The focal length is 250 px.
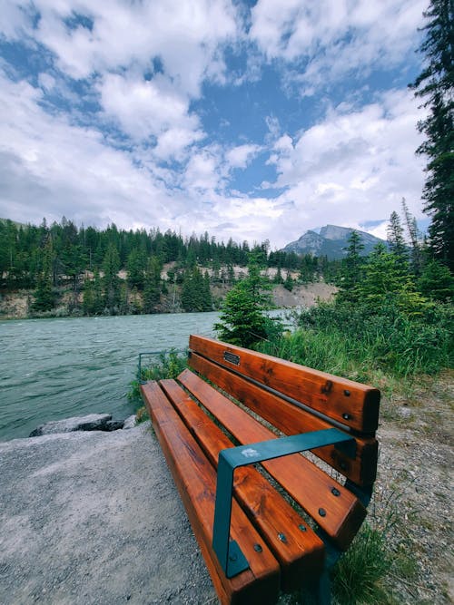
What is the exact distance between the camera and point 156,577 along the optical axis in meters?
1.50

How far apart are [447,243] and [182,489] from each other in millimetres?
20508

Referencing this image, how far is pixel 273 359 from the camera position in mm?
1848

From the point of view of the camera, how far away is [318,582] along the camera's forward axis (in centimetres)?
115

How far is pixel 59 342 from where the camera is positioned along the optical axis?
17.2m

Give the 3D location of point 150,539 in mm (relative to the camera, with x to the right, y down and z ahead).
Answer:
(-535, 1653, 1764)

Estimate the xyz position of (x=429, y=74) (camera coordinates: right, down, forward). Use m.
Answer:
(11.08, -12.44, 13.80)

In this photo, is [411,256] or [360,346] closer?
[360,346]

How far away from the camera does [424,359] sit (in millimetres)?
5047

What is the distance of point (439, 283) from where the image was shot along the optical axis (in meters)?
12.5

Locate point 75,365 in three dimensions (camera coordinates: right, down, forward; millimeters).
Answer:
(-6520, 2702, 10906)

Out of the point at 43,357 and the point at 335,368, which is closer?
the point at 335,368

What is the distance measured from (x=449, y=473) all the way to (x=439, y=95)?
780 inches

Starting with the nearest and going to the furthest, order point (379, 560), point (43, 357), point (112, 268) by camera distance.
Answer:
1. point (379, 560)
2. point (43, 357)
3. point (112, 268)

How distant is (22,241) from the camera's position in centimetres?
7112

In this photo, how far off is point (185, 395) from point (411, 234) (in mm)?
49416

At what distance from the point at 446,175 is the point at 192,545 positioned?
20.0 metres

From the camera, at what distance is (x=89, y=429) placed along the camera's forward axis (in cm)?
477

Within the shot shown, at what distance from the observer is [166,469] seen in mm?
2586

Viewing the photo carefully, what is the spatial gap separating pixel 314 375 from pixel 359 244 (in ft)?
70.5

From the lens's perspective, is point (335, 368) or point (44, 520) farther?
point (335, 368)

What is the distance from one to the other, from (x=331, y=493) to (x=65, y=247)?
88.2 m

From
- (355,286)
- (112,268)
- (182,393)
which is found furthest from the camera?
(112,268)
